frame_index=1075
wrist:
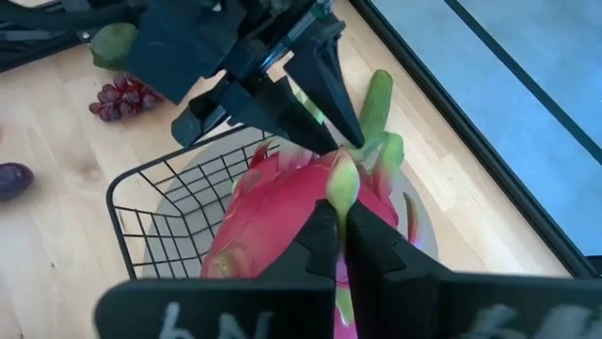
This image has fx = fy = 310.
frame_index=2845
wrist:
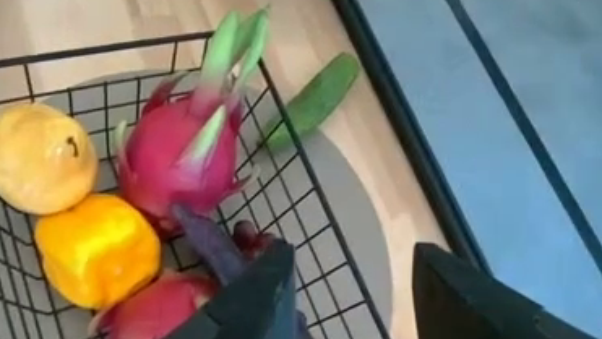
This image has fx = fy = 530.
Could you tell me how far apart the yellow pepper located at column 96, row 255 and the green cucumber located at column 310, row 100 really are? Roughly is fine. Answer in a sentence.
The real-world distance between the yellow pepper located at column 96, row 255 and the green cucumber located at column 310, row 100 is approximately 27 cm.
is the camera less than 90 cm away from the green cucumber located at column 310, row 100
Yep.
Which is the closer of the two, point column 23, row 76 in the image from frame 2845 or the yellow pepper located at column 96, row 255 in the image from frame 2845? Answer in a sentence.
Out of point column 23, row 76 in the image from frame 2845 and the yellow pepper located at column 96, row 255 in the image from frame 2845, closest to the camera is the yellow pepper located at column 96, row 255 in the image from frame 2845.
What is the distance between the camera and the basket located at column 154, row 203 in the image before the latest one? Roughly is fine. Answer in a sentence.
Along the camera's viewing axis, the basket located at column 154, row 203 in the image before the latest one is 40 cm out.
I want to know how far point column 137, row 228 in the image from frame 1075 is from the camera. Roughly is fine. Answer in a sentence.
The distance from the camera to point column 137, row 228 in the image from frame 1075 comes out to 38 cm.
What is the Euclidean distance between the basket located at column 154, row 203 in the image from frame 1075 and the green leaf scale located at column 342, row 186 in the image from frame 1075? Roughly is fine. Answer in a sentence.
The green leaf scale located at column 342, row 186 in the image from frame 1075 lies at a distance from the basket located at column 154, row 203 in the image from frame 1075 of about 36 cm.
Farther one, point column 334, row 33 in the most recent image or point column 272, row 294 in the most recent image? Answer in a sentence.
Checking point column 334, row 33 in the most recent image against point column 272, row 294 in the most recent image, the farther from the camera turns out to be point column 334, row 33 in the most recent image.
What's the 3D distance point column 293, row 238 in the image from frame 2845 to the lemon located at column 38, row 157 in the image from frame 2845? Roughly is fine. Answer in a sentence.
The estimated distance from the lemon located at column 38, row 157 in the image from frame 2845 to point column 293, row 238 in the image from frame 2845 is 23 cm.
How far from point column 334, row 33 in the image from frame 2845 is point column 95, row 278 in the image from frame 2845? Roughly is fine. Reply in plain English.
Straight-line distance, point column 95, row 278 in the image from frame 2845 to point column 334, row 33 in the image from frame 2845: 42 cm.
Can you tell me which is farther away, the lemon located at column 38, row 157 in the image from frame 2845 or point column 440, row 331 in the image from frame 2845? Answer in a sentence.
Comparing how far the lemon located at column 38, row 157 in the image from frame 2845 and point column 440, row 331 in the image from frame 2845 are from the camera, the farther is the lemon located at column 38, row 157 in the image from frame 2845.
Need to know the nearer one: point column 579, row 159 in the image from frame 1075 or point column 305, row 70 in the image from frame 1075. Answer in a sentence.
Between point column 579, row 159 in the image from frame 1075 and point column 305, row 70 in the image from frame 1075, the one closer to the camera is point column 305, row 70 in the image from frame 1075.
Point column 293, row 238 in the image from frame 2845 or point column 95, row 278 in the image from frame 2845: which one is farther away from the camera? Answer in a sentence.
Comparing point column 95, row 278 in the image from frame 2845 and point column 293, row 238 in the image from frame 2845, the more distant object is point column 293, row 238 in the image from frame 2845.
